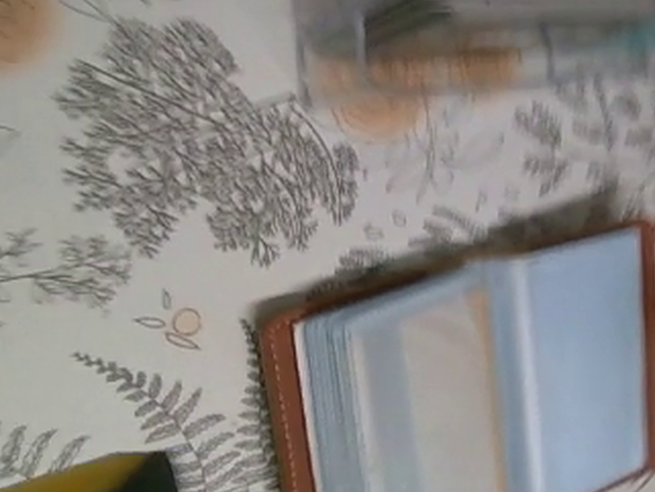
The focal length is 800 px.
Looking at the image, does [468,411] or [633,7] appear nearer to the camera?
[633,7]

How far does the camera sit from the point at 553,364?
0.905 ft

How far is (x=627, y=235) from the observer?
28.6 cm

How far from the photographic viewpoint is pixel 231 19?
0.701ft

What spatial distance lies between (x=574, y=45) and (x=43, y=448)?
21.1cm

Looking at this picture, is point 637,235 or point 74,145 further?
point 637,235

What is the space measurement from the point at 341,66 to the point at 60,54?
0.248 ft

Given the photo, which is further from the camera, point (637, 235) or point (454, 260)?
point (637, 235)

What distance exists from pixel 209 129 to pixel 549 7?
0.310ft

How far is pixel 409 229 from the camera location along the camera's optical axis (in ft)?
0.83

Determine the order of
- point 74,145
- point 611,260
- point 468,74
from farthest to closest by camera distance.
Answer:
point 611,260 → point 468,74 → point 74,145

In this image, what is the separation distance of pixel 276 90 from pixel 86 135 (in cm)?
5.2

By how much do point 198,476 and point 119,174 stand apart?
8.6cm

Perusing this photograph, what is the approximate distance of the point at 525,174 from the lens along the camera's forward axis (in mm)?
275

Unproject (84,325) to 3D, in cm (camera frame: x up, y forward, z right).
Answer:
(-1.9, 20.7, -5.9)

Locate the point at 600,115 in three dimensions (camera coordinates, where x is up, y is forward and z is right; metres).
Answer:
(0.050, 0.290, 0.104)

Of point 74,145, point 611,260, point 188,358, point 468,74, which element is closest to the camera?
point 74,145

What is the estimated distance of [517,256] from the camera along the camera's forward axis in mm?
268

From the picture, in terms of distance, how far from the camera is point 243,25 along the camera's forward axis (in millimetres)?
216

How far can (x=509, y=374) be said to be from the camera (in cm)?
26.9

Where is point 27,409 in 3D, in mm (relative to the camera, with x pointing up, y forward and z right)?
(-38, 204, -70)

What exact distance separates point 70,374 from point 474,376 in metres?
0.12

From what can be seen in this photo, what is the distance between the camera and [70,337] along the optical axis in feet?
0.68
